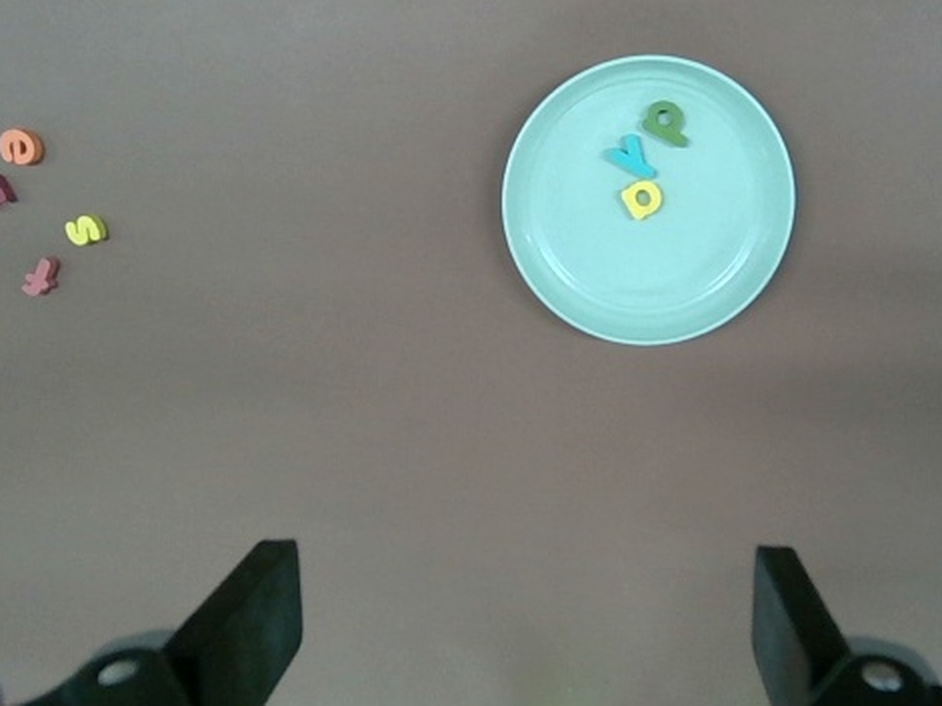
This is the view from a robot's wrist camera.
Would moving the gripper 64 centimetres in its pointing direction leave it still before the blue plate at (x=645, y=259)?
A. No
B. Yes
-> A
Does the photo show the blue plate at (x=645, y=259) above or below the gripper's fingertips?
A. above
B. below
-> A
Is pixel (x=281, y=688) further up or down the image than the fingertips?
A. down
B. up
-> A
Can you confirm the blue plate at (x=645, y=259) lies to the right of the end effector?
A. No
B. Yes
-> B
